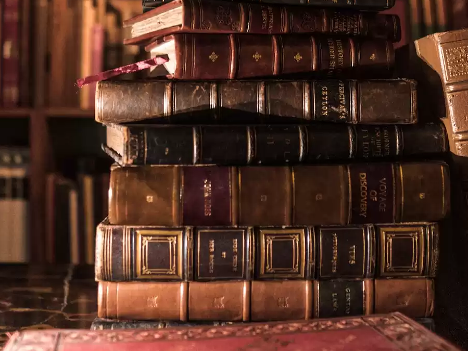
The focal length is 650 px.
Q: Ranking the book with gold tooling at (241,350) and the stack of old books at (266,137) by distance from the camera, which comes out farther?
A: The stack of old books
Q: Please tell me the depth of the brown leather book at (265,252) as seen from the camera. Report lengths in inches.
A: About 17.5 in
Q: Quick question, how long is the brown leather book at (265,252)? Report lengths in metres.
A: About 0.234 m
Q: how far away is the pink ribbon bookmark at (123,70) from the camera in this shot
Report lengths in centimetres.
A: About 50.4 cm
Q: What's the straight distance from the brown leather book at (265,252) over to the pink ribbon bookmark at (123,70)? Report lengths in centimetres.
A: About 18.0 cm
